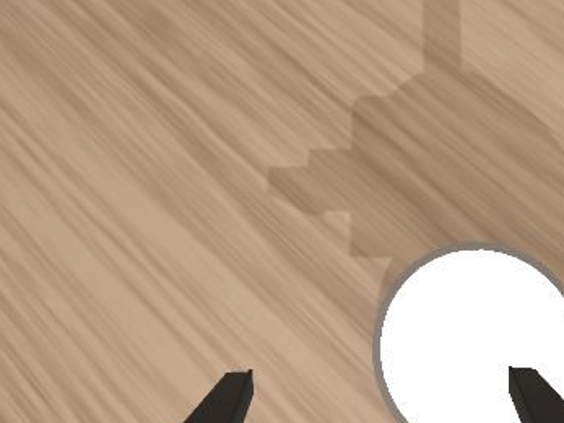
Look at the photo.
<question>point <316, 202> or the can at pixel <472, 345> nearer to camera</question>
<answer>the can at pixel <472, 345></answer>
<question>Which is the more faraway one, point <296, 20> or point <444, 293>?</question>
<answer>point <296, 20></answer>
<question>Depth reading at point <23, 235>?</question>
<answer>approx. 0.344 m</answer>
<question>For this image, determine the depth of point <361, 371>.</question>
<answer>approx. 0.290 m</answer>
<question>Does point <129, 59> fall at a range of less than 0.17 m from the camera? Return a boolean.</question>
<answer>false</answer>
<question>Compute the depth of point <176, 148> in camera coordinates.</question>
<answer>approx. 0.333 m</answer>
